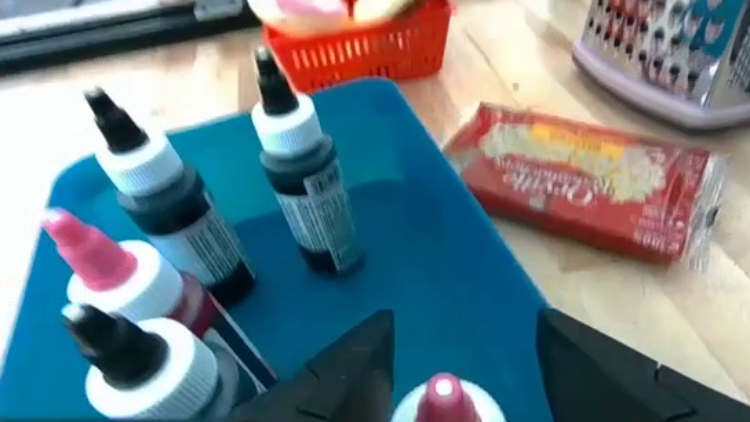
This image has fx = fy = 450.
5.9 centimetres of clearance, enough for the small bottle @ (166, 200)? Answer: yes
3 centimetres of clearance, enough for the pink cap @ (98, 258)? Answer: yes
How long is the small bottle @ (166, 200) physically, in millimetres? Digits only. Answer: 115
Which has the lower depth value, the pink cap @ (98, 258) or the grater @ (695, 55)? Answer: pink cap
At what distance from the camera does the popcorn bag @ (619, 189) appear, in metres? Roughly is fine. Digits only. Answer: 0.26
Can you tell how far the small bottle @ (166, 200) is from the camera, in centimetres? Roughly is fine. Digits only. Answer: 19
